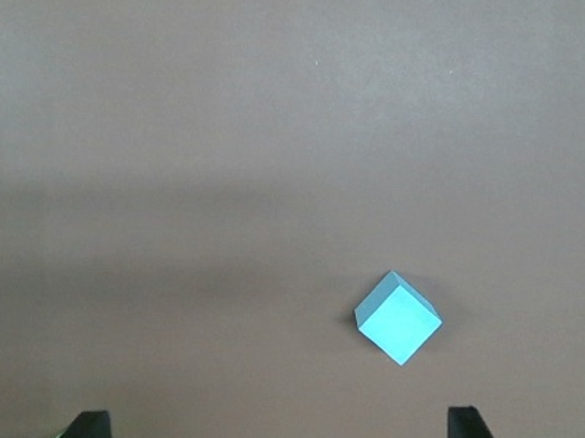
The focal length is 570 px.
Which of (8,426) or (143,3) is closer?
(143,3)

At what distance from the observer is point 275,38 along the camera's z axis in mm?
570

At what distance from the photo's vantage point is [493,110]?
22.68 inches

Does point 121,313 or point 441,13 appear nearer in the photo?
point 441,13

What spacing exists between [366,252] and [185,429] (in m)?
0.286

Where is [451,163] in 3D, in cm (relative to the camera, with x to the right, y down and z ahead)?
(16.7, -5.8, 58.7)

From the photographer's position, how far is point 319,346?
0.626 meters

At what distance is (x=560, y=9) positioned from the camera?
55.6cm

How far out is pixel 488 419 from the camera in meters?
0.636

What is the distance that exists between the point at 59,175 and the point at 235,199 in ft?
0.606

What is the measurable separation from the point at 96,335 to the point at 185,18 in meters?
0.350

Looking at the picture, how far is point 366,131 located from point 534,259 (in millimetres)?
229

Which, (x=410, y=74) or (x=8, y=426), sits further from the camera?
(x=8, y=426)

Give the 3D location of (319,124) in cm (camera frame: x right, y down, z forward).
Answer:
(2.8, -9.8, 58.4)

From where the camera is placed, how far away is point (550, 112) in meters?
0.574

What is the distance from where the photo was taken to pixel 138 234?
1.999 ft

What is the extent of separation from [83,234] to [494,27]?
0.477 meters

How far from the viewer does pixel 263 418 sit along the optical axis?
643 mm

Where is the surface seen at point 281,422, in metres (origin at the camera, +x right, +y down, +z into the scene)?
(-0.012, 0.228, 0.643)

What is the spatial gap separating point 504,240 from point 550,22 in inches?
8.99

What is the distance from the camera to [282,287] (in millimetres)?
615
